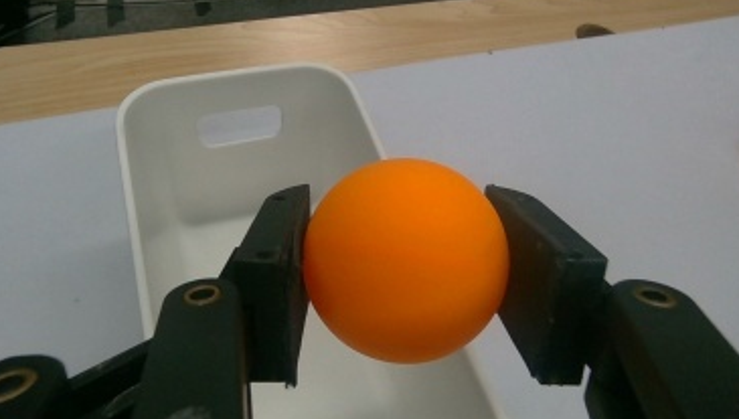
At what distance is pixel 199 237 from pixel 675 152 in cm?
35.4

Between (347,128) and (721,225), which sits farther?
(721,225)

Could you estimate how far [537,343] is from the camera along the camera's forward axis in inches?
3.18

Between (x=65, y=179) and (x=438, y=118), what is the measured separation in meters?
0.25

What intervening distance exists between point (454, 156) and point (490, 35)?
0.19 meters

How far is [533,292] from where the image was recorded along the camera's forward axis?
8.2cm

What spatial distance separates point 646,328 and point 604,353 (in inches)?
0.44

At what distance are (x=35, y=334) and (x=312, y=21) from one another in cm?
32.4

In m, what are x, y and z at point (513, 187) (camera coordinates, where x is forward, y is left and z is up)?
(0.306, -0.099, 0.015)

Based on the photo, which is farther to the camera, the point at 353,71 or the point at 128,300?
the point at 353,71

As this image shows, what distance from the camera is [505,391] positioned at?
0.761 ft

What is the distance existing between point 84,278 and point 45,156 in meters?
0.09

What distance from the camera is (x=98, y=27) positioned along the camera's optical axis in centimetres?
130.3

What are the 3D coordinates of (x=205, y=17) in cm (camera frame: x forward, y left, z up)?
(139.0, 52.8, 62.0)

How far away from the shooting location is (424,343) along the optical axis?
81mm

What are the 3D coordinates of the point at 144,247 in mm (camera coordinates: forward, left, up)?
(146, 77, -13)

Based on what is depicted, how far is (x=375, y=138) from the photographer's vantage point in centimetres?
18.1

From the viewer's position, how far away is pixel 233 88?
194mm

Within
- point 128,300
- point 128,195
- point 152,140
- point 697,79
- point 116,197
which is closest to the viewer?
point 128,195

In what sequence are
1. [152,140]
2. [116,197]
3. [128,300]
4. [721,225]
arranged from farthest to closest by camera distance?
[721,225] → [116,197] → [128,300] → [152,140]

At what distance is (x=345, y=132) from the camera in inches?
8.30

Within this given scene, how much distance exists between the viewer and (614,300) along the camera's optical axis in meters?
0.07

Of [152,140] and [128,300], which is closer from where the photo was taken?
[152,140]
